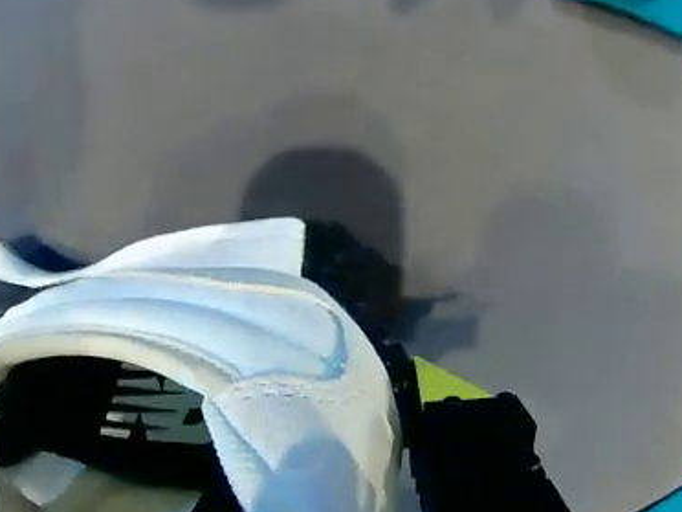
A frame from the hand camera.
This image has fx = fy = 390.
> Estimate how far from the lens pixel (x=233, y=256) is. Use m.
0.122 metres, roughly.
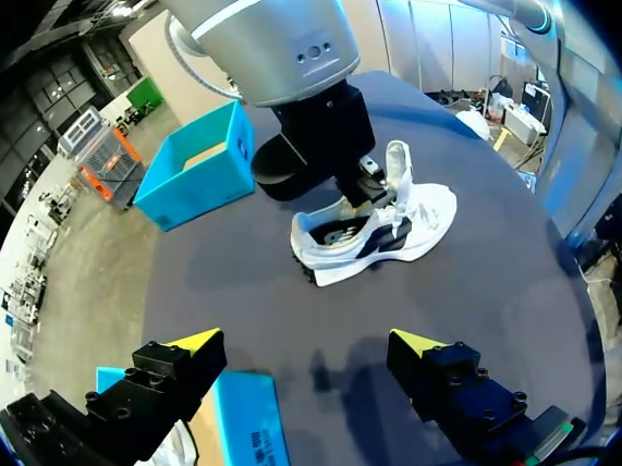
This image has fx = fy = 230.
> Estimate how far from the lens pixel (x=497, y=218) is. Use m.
0.343 metres, roughly.
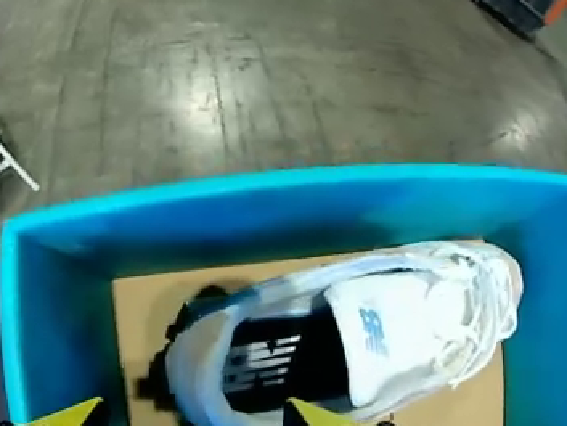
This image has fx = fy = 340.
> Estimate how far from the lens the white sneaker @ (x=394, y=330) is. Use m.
0.161 metres, roughly.
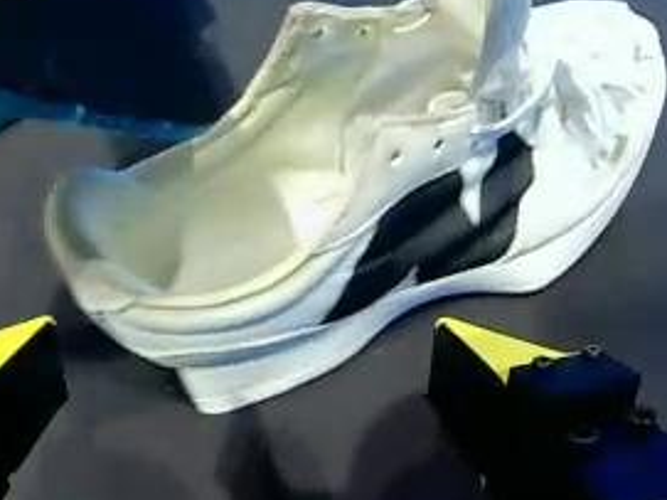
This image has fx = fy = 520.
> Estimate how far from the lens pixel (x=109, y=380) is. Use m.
0.249 metres, roughly.
